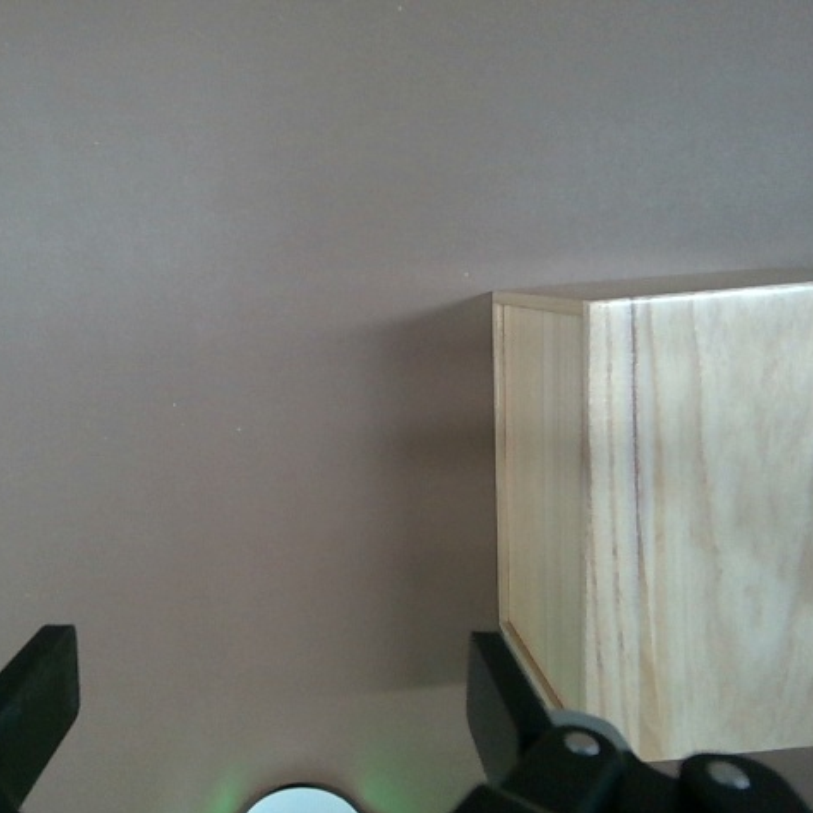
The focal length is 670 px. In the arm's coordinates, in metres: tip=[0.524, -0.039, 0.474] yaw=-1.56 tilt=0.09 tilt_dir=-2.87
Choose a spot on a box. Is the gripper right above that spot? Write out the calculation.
Box: pixel (678, 412)
Where the gripper would land: (293, 397)
Error right in the picture ≈ 0.253 m
Error up in the picture ≈ 0.014 m, ignoring height (the point only appears below the landing spot because of the viewpoint)
Picture right, in the arm's axes = (cos(yaw), sin(yaw)) = (cos(-1.56), sin(-1.56)) = (0.011, -1.000)
Picture up, in the arm's axes = (-sin(yaw), cos(yaw)) = (1.000, 0.011)
Move = error right · picture right + error up · picture up = 0.253 · (0.011, -1.000) + 0.014 · (1.000, 0.011) = (0.017, -0.253) m
Target = tip + move = (0.524, -0.039) + (0.017, -0.253) = (0.541, -0.292) m
Distance to move = √(0.017² + (-0.253)²) = 0.254 m
Lined up (within 0.02 m)? 0.254 ≥ 0.02, so no
